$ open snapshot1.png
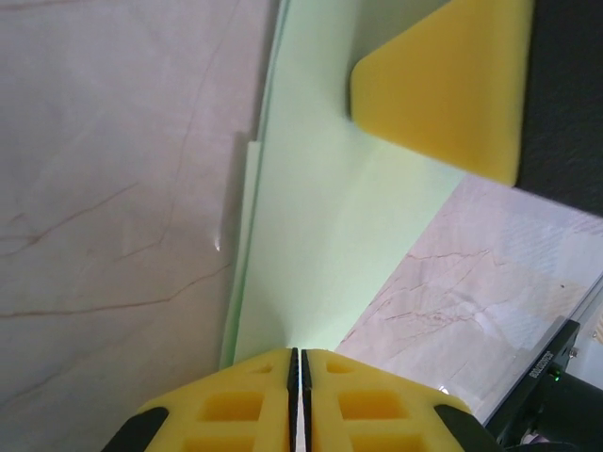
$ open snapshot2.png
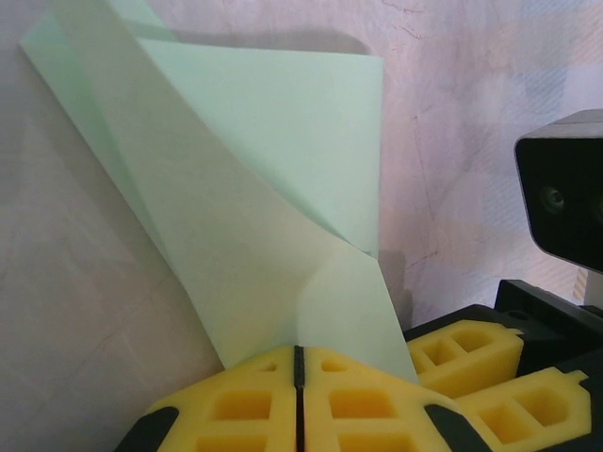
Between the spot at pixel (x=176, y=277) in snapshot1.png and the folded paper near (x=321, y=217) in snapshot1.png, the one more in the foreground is the spot at pixel (x=176, y=277) in snapshot1.png.
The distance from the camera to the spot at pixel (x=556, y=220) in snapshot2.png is 113 mm.
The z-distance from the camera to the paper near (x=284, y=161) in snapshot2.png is 78 mm.
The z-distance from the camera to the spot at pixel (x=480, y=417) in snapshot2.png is 90 mm.
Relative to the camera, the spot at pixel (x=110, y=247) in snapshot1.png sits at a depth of 62 mm.
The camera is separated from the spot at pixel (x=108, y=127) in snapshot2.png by 54 mm.
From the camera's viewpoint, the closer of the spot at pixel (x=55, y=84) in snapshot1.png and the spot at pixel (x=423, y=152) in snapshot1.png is the spot at pixel (x=55, y=84) in snapshot1.png.
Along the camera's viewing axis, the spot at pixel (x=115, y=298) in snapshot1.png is 65 mm out.
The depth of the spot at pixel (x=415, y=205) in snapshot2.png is 131 mm.
